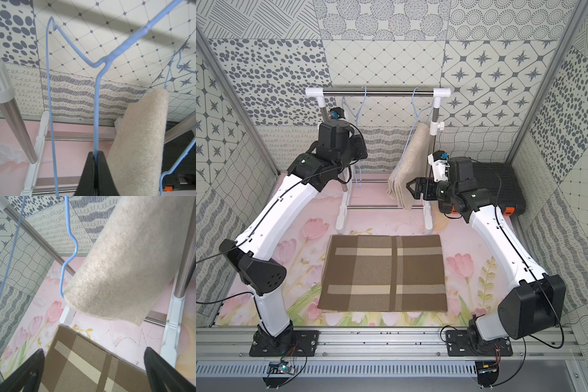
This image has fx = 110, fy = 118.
Input: What is the lateral distance, with direction, from the gripper tips to the scarf at (124, 264) in inches?
Output: 1.6 inches right
Input: How much up or down, in tool terms, separates the jaws' aim from the scarf at (124, 264) in inches?
Output: 2.1 inches up
Input: How far should I advance the hand so its fingertips are level with the scarf at (124, 264) in inches?
Output: 3.4 inches
